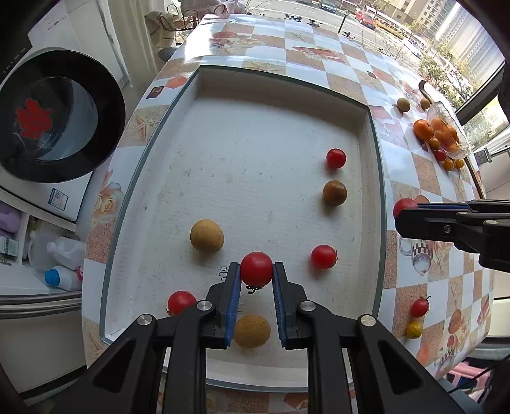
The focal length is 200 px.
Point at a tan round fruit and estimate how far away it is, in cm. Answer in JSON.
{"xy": [206, 236], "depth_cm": 13.4}
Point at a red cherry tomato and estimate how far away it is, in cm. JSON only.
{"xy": [324, 258], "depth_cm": 14.5}
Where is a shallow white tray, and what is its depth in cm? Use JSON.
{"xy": [236, 153], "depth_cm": 17.9}
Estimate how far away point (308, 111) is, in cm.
20.5
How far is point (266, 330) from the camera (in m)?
0.123
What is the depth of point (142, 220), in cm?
15.3
